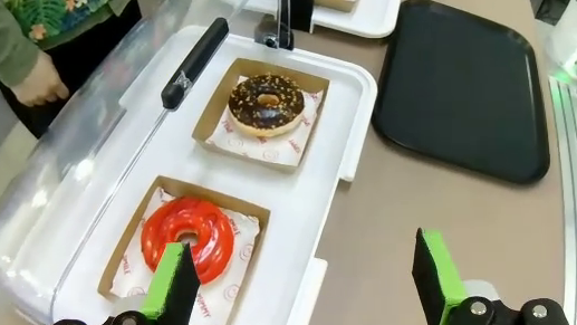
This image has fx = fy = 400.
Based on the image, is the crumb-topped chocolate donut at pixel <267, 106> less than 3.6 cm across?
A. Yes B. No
B. No
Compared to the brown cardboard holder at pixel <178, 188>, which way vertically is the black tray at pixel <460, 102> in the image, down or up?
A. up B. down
A. up
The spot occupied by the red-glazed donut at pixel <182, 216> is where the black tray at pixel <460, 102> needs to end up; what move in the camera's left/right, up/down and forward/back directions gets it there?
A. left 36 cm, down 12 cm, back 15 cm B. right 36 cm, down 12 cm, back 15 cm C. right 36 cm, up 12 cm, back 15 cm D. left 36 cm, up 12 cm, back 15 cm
A. left 36 cm, down 12 cm, back 15 cm
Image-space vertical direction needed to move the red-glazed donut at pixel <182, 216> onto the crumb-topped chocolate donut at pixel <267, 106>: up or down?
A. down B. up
B. up
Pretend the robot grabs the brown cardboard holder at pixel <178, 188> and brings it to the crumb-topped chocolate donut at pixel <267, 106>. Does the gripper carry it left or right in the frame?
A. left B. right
B. right
